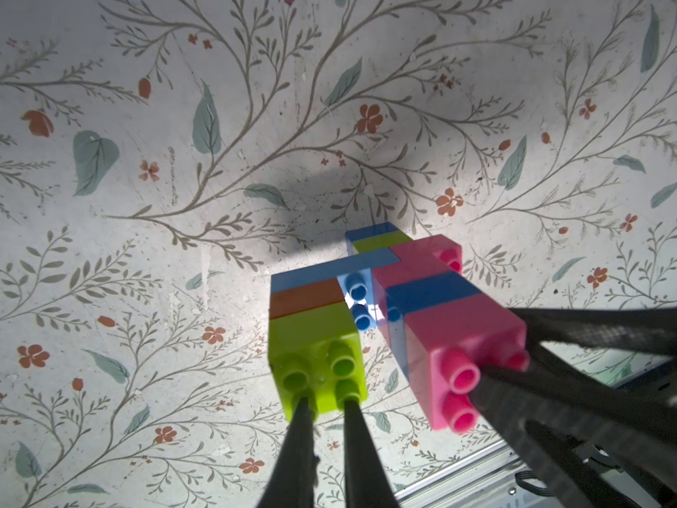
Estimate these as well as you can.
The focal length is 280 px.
> Depth to pixel [391, 118], please.
17.0 cm.
> Depth to the lime brick @ [314, 335], please.
9.8 cm.
> Depth to pixel [598, 240], please.
23.3 cm.
> Depth to pixel [26, 173], please.
14.2 cm.
> Depth to pixel [195, 166], please.
15.7 cm.
> Depth to pixel [368, 348], please.
22.1 cm.
> How far off is pixel [196, 365] from whoever took this picture?
19.6 cm.
> If I drew a straight line from pixel [26, 173] to pixel [196, 365], how long would it be?
13.6 cm.
